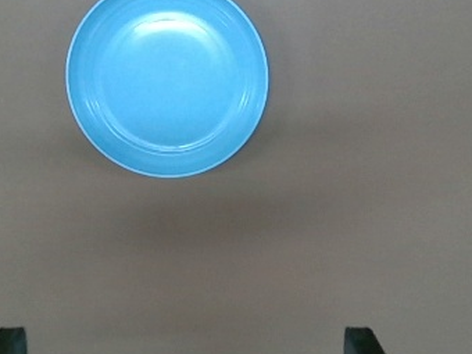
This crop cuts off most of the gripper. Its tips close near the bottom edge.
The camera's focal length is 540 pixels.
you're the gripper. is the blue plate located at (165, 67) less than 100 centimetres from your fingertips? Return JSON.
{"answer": true}

